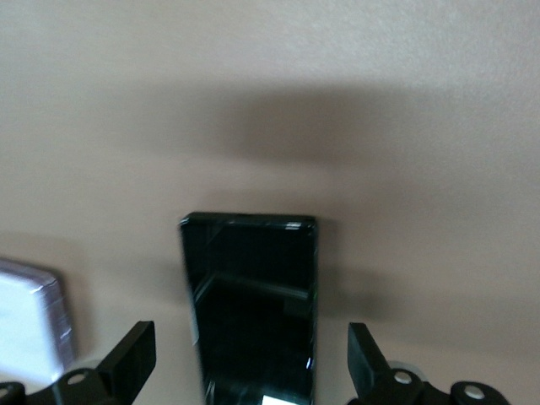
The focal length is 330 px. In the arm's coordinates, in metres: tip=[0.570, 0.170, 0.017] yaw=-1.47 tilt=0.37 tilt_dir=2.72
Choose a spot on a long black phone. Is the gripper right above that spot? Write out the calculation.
Long black phone: at (251, 303)
Spot straight below the gripper: (256, 315)
Error right in the picture ≈ -0.002 m
Error up in the picture ≈ 0.007 m
Picture right, in the arm's axes = (cos(yaw), sin(yaw)) = (cos(-1.47), sin(-1.47)) = (0.101, -0.995)
Picture up, in the arm's axes = (-sin(yaw), cos(yaw)) = (0.995, 0.101)
Move = error right * picture right + error up * picture up = -0.002 * (0.101, -0.995) + 0.007 * (0.995, 0.101) = (0.007, 0.003) m
Target = tip + move = (0.570, 0.170) + (0.007, 0.003) = (0.577, 0.173) m
Length of the move = sqrt(0.007^2 + 0.003^2) = 0.008 m
Lined up (within 0.02 m)? 0.008 < 0.02, so yes
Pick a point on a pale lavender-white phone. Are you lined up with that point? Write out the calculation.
Pale lavender-white phone: at (32, 316)
Spot straight below the gripper: (256, 315)
Error right in the picture ≈ -0.150 m
Error up in the picture ≈ -0.023 m
Picture right, in the arm's axes = (cos(yaw), sin(yaw)) = (cos(-1.47), sin(-1.47)) = (0.101, -0.995)
Picture up, in the arm's axes = (-sin(yaw), cos(yaw)) = (0.995, 0.101)
Move = error right * picture right + error up * picture up = -0.150 * (0.101, -0.995) + (-0.023) * (0.995, 0.101) = (-0.038, 0.147) m
Target = tip + move = (0.570, 0.170) + (-0.038, 0.147) = (0.532, 0.317) m
Length of the move = sqrt((-0.038)^2 + 0.147^2) = 0.152 m
Lined up (within 0.02 m)? 0.152 >= 0.02, so no
